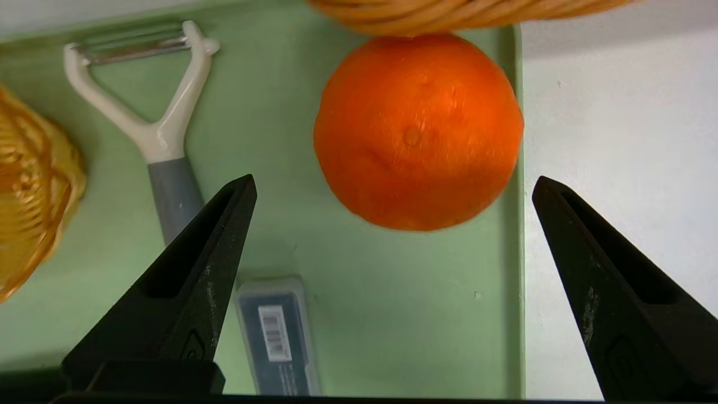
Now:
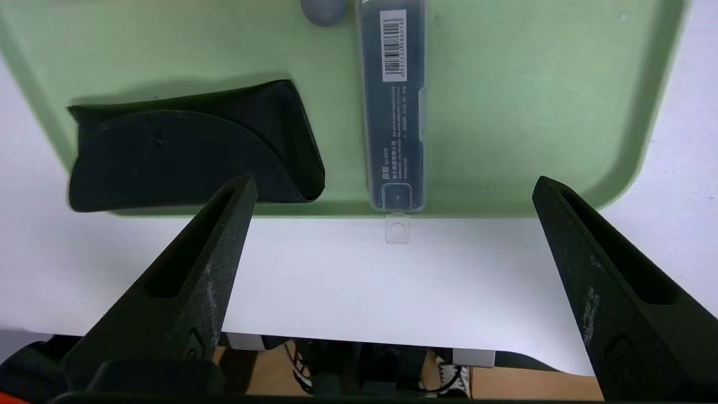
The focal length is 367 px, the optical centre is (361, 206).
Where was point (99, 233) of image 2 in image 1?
out of view
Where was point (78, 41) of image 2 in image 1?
out of view
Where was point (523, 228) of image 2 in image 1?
out of view
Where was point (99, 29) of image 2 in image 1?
out of view
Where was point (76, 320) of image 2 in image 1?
out of view
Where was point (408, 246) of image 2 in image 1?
out of view
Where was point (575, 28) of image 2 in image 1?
[440, 299]
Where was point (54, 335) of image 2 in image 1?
out of view
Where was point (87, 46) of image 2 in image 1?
out of view
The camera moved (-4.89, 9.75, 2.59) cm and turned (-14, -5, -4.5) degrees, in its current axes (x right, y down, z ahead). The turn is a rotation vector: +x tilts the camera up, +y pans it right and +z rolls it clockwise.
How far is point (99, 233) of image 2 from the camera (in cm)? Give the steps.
In image 1: out of view, so can't triangulate
Depth ~ 31.3 cm
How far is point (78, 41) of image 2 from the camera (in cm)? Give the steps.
In image 1: out of view, so can't triangulate
Depth ~ 23.3 cm
